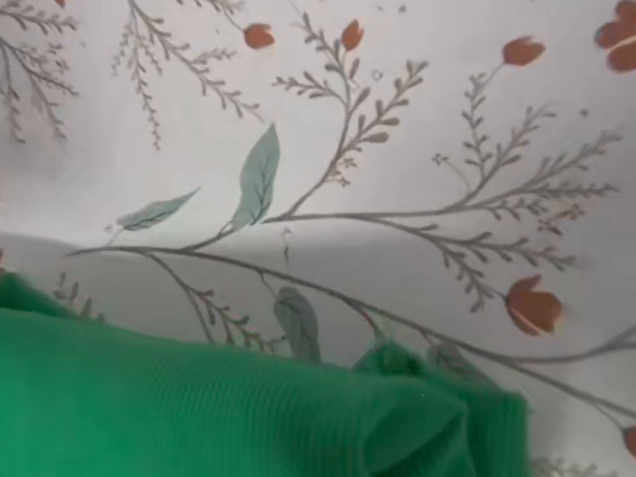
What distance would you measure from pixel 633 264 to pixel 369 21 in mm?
81

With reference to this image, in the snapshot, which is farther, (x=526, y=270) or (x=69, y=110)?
(x=69, y=110)

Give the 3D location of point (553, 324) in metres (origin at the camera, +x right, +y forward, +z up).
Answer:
(0.049, 0.154, -0.017)

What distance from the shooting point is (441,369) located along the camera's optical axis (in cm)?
15.9

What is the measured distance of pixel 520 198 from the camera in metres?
0.16

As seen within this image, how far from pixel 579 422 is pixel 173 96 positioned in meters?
0.13

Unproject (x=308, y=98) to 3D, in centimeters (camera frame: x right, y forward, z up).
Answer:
(-0.4, 17.7, 3.6)

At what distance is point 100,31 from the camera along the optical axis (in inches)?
7.97

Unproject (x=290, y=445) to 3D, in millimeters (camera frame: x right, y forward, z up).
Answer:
(-6, 123, -35)

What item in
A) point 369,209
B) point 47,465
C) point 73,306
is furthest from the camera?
point 73,306

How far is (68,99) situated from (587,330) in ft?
0.53

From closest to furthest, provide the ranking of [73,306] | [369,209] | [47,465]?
1. [47,465]
2. [369,209]
3. [73,306]

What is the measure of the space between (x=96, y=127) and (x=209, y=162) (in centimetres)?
4.4

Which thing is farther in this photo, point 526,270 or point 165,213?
point 165,213

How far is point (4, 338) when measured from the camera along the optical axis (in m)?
0.16

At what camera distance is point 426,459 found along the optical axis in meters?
0.13

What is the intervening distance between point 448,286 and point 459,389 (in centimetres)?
2.3

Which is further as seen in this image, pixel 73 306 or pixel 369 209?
pixel 73 306

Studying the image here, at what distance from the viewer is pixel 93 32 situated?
0.20 m

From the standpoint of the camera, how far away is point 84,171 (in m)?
0.20

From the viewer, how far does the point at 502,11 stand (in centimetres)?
16.3

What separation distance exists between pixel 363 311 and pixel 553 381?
0.140 feet

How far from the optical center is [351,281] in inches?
6.64
